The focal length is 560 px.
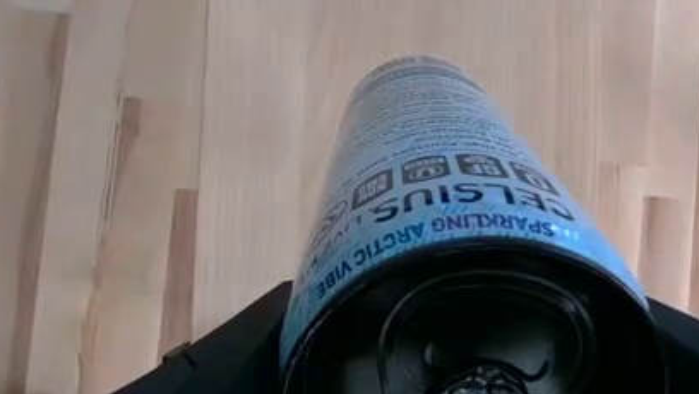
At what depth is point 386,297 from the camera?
0.070m

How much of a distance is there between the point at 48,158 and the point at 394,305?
41.7cm

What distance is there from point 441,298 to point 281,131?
0.215 metres

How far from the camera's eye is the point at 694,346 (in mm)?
72

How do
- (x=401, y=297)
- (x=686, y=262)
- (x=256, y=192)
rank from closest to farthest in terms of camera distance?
1. (x=401, y=297)
2. (x=256, y=192)
3. (x=686, y=262)

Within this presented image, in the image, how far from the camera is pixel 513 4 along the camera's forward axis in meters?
0.276

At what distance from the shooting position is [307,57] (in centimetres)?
27.8

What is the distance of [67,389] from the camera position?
41.3 cm

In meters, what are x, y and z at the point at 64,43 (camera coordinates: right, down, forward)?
(-0.204, -0.111, 0.429)

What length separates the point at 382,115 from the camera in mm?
118

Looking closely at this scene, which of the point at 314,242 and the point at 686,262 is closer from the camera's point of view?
the point at 314,242

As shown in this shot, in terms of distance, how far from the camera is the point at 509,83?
27.4 centimetres

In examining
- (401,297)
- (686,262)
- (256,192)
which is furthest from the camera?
(686,262)

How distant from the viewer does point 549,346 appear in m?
0.072

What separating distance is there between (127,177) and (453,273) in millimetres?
393

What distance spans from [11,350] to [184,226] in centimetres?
14.6

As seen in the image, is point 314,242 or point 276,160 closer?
point 314,242

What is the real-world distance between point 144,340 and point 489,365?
1.274ft

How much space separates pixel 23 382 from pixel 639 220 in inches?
18.46

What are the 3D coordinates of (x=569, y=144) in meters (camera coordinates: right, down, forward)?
(0.112, -0.027, 0.271)

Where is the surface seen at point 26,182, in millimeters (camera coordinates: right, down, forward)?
(-228, -10, 423)

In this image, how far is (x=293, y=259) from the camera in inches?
10.68
